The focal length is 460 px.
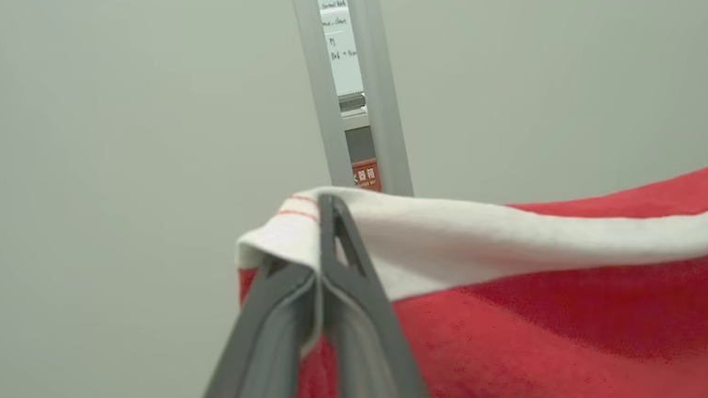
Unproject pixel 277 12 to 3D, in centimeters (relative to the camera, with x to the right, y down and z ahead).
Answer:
(-9.0, -22.1, 52.3)

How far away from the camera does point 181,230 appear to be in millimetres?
503

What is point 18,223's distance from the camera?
0.444 meters

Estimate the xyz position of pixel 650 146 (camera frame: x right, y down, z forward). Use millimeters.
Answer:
(423, -76, 691)

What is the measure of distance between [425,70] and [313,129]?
6.46 inches

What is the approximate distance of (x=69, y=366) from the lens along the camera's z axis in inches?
18.47

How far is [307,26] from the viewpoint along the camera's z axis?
533 millimetres

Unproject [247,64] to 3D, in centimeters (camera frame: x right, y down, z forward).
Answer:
(-12.5, -15.8, 51.5)

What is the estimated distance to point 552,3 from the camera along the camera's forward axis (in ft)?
2.034

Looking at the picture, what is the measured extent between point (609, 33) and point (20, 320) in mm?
817

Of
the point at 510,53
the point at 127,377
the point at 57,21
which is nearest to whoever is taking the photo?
the point at 57,21

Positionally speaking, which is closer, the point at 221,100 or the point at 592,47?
the point at 221,100

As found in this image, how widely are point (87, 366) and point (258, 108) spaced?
13.82 inches

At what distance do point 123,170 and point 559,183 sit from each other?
56.5 cm

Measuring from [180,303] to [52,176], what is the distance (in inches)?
7.84

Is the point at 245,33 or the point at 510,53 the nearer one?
the point at 245,33

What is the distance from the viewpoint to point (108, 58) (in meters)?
0.464

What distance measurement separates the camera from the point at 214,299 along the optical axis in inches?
20.47

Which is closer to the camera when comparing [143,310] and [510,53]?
[143,310]

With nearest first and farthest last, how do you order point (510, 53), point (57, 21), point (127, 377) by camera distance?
1. point (57, 21)
2. point (127, 377)
3. point (510, 53)

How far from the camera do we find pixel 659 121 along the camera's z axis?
689 mm

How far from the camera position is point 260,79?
1.711 feet

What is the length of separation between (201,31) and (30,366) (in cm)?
41.9
